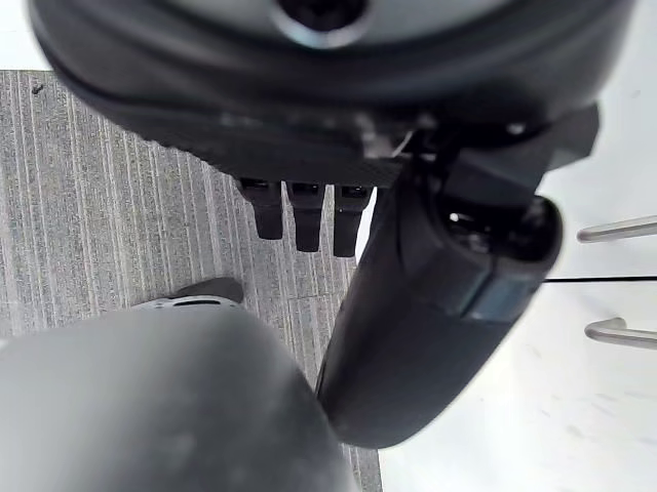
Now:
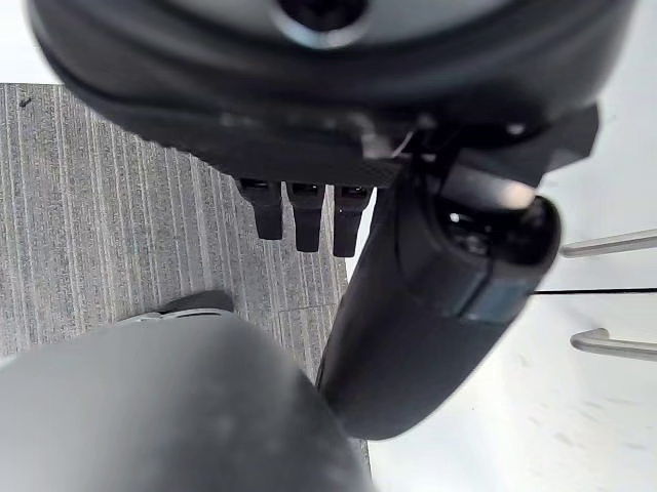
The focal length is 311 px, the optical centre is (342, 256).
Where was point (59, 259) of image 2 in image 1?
[73, 246]
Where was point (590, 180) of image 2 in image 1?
[612, 160]
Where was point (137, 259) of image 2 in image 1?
[148, 246]
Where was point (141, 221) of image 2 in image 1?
[152, 208]
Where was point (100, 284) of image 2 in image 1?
[113, 270]
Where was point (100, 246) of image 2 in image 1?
[112, 233]
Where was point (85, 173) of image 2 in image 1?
[97, 160]
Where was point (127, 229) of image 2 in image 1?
[139, 215]
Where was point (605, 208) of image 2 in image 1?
[627, 190]
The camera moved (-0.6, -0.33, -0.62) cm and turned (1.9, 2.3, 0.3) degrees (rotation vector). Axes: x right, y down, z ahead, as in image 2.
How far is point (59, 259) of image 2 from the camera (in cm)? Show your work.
Match in image 1: (73, 246)
Lens distortion: small
With the camera's turn undone = (73, 246) rotated by (-1.9, -2.3, -0.3) degrees = (50, 258)
Disparity in x = 50 - 59 = -9 px, too small to triangulate
Estimated depth ≈ 49.0 cm
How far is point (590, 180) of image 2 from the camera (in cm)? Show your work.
Match in image 1: (612, 160)
Lens distortion: small
With the camera's turn undone = (612, 160) rotated by (-1.9, -2.3, -0.3) degrees = (588, 173)
Disparity in y = 173 - 180 = -7 px, too small to triangulate
Estimated depth ≈ 18.9 cm
